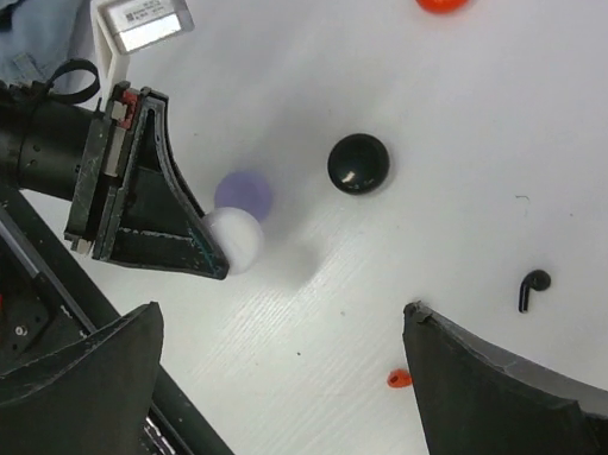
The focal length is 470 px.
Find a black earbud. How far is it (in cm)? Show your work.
Location: (538, 279)
Endpoints: (518, 302), (546, 272)
Apparent size = sqrt((546 - 518)^2 + (302 - 272)^2) = 41 px
Real size: about 2.8 cm
Depth = focal length * real size / apparent size = 470 * 2.8 / 41 = 32.1 cm
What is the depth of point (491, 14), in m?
0.358
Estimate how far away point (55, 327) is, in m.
0.458
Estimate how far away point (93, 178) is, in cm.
25.1
